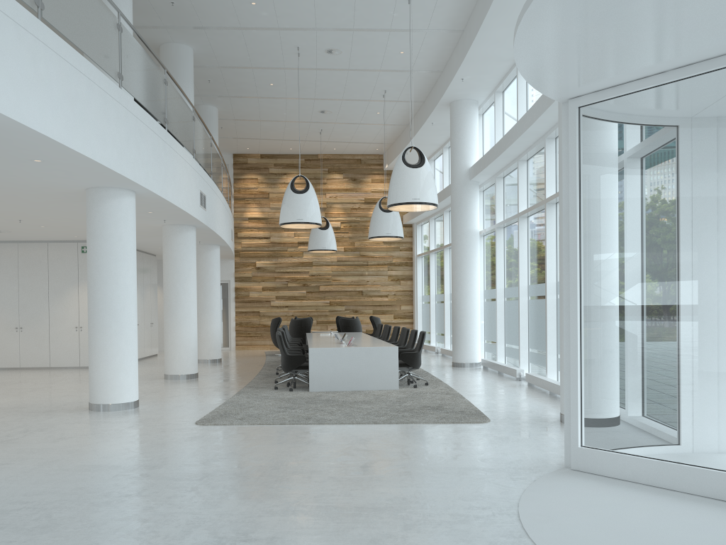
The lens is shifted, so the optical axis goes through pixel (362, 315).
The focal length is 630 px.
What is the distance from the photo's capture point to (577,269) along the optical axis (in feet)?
17.2

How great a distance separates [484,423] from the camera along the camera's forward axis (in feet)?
24.7

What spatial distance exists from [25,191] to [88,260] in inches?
55.4

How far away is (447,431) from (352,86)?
10.6 m

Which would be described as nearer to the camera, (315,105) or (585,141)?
(585,141)

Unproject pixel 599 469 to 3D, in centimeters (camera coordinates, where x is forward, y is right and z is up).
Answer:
(513, 193, -125)

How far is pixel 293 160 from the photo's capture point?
2156 centimetres

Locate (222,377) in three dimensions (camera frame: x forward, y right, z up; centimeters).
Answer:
(1284, -287, -126)

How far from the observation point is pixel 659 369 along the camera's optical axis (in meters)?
4.79

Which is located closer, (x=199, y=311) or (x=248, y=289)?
(x=199, y=311)

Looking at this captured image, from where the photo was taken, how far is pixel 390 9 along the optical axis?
36.8 ft

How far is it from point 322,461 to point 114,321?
4475 mm

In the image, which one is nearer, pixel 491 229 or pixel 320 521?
pixel 320 521

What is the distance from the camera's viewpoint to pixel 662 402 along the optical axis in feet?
15.7

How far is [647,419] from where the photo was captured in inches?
191

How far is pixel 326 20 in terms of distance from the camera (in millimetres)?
11586

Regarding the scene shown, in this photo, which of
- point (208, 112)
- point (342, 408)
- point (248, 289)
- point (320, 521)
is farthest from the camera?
point (248, 289)

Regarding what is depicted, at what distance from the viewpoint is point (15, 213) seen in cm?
1098

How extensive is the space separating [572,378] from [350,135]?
50.8 feet

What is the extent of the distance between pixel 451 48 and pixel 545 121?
4.02 metres

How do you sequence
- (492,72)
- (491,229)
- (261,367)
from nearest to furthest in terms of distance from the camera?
1. (492,72)
2. (491,229)
3. (261,367)

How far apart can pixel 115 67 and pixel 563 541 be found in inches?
293

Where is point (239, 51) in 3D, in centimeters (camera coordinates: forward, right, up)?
(1295, -253, 545)
